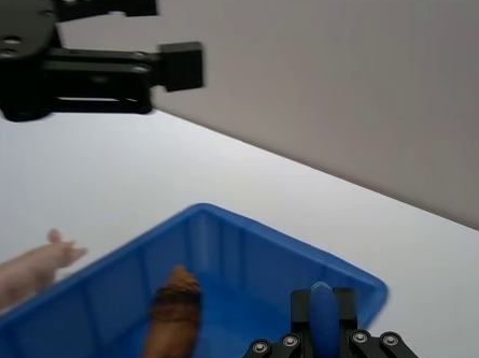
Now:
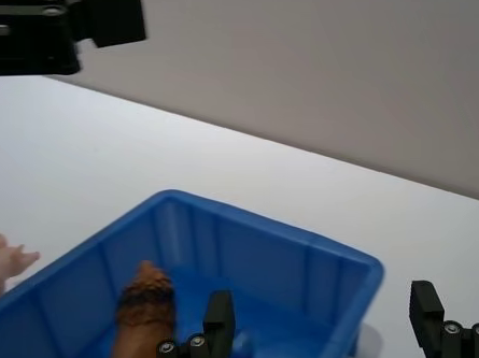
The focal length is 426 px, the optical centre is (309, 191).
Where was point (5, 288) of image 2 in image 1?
[56, 278]
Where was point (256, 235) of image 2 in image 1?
[277, 251]
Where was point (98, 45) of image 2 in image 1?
[168, 90]
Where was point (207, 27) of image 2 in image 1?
[247, 54]
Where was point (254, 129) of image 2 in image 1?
[282, 150]
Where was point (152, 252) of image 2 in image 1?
[183, 257]
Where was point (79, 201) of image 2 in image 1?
[119, 205]
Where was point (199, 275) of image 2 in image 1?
[222, 282]
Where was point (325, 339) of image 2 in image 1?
hidden
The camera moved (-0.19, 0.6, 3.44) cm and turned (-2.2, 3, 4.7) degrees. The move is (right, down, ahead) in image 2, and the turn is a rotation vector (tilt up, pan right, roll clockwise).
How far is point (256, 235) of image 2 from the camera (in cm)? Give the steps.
Same point in image 1: (277, 251)
Lens distortion: small
Without the rotation = (277, 251) rotated by (2.2, -3, -4.7) degrees = (259, 238)
Parallax in x = 259 − 256 = 3 px, too small to triangulate
Depth ≈ 29.7 cm
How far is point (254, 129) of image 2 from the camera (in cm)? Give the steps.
Same point in image 1: (282, 150)
Lens distortion: small
Without the rotation = (282, 150) rotated by (2.2, -3, -4.7) degrees = (255, 136)
Parallax in y = 136 − 129 = 7 px, too small to triangulate
Depth ≈ 57.8 cm
